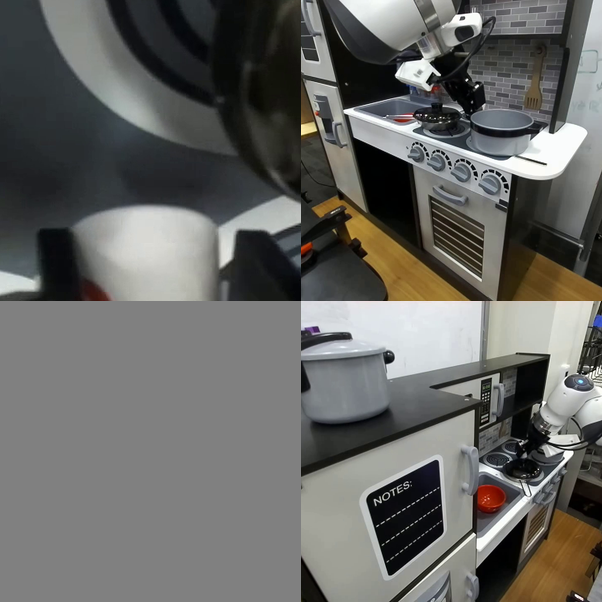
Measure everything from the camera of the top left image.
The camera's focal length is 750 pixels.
Question: What's the distance from my viewpoint to the bottle at x=160, y=298? Measure in centimetres. A rough figure will do. Just the number.
Answer: 16

Question: What distance is there between the surface at x=256, y=77 and the bottle at x=160, y=298? Measure in centimetres. A rough figure will do. Just the number.
Answer: 6

Question: Which is nearer in depth, the surface at x=296, y=28 or the surface at x=56, y=63?
Answer: surface at x=296, y=28

Question: The surface at x=278, y=80 is how far from the camera? Measure in centimetres. A rough figure will do. Just the number.
Answer: 12

Question: Estimate the camera's range to the surface at x=256, y=77. Measure in centimetres. A rough figure will do. Just the number.
Answer: 12

